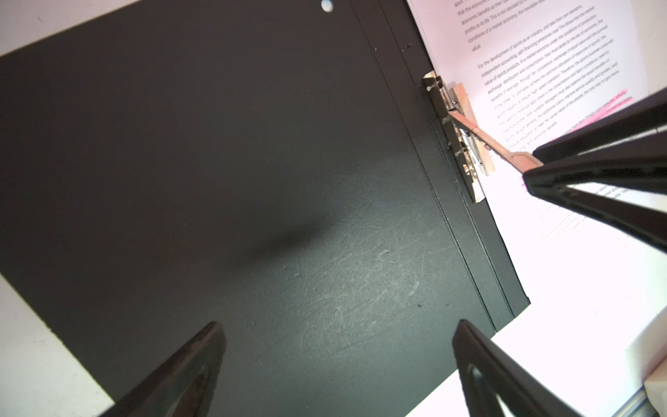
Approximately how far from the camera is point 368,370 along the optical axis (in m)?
0.173

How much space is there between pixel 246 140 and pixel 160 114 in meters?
0.046

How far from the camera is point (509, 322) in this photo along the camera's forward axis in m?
0.204

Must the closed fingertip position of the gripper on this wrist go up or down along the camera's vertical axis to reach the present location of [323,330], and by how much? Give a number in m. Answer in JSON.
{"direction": "down", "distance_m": 0.031}

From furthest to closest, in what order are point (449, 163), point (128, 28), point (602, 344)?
point (602, 344), point (449, 163), point (128, 28)

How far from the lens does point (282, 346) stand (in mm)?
156

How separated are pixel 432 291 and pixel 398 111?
0.130 metres

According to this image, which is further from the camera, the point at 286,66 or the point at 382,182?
the point at 382,182

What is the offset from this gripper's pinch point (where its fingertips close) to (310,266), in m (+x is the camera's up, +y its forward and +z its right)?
(0.012, 0.063, -0.016)

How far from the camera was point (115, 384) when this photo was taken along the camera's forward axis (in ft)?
0.437

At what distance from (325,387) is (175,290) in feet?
0.386

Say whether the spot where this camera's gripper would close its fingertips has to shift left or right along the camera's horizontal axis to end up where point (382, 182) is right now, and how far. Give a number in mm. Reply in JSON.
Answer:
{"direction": "right", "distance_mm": 35}

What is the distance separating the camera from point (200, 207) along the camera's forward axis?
0.455 feet

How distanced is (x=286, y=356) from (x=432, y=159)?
16.7 centimetres

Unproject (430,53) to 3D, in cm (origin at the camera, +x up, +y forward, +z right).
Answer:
(10.2, 16.8, 6.9)

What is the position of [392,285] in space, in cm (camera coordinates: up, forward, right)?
(-5.6, 17.3, 4.3)

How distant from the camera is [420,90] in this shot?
17.0 cm

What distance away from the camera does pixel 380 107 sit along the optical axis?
0.162 m

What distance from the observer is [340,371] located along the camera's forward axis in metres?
0.167

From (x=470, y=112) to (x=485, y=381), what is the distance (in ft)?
0.548

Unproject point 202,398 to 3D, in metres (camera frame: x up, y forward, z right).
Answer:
(-0.063, 0.081, -0.046)

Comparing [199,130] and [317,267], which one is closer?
[199,130]

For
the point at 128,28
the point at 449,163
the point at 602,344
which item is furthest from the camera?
the point at 602,344

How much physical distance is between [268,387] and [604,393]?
347mm

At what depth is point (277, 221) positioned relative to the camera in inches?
5.90

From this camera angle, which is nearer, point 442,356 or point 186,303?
point 186,303

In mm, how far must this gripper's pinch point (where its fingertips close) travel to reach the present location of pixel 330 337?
78
